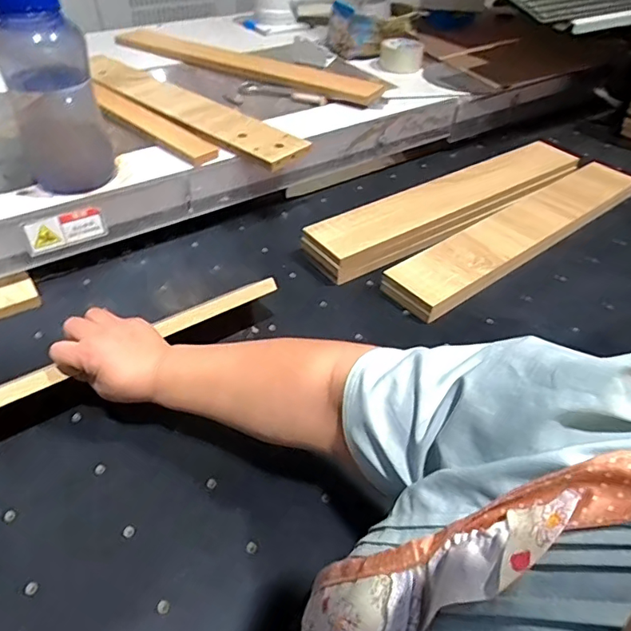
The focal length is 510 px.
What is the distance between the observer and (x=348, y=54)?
114.9 centimetres

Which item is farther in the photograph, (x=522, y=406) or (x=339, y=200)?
(x=339, y=200)

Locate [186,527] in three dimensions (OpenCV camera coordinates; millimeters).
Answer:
(-117, 192, 461)

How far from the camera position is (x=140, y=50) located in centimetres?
110.7

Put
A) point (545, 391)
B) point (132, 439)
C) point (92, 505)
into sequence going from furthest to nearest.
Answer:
point (132, 439)
point (92, 505)
point (545, 391)

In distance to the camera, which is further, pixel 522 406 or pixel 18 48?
pixel 18 48

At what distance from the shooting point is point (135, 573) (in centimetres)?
43.0

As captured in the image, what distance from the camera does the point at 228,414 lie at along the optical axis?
0.446 meters

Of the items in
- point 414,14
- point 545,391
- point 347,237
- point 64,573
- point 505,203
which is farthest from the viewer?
point 414,14

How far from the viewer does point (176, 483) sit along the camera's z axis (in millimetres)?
493

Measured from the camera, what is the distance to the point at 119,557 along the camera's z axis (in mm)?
439

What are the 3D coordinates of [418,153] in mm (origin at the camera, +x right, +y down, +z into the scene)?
(211, -330, 1043)

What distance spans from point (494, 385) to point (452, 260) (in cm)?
51.1

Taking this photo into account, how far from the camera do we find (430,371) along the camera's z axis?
1.082 ft

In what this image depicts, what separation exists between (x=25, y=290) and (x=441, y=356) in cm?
57.0

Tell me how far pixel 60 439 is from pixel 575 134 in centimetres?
116.4

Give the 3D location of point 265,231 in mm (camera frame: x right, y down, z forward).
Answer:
(-80, -135, 820)

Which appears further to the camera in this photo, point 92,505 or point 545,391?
point 92,505

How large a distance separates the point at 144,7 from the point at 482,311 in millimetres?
2405

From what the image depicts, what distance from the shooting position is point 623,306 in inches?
28.03

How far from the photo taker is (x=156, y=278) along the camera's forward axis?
2.342 feet

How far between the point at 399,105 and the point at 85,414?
2.656 ft

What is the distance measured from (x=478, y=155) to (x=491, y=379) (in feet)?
3.264
